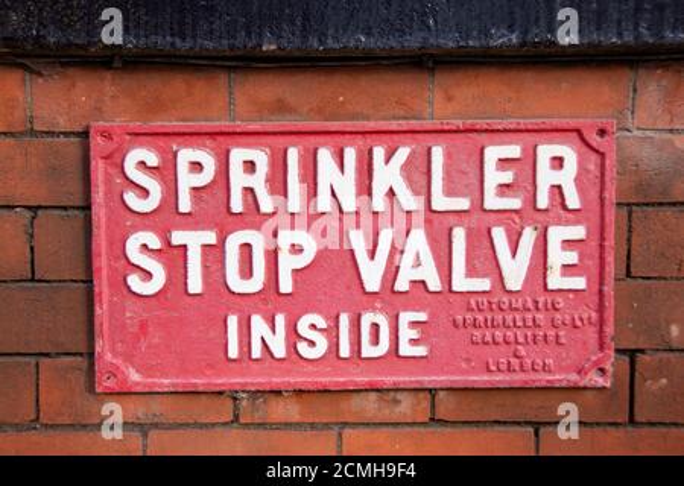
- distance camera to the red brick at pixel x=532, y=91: 134.4 cm
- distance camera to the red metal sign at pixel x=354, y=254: 135.9 cm
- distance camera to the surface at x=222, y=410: 139.1 cm
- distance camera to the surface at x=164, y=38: 131.2 cm
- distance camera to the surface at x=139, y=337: 137.1 cm
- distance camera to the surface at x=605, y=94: 134.3 cm
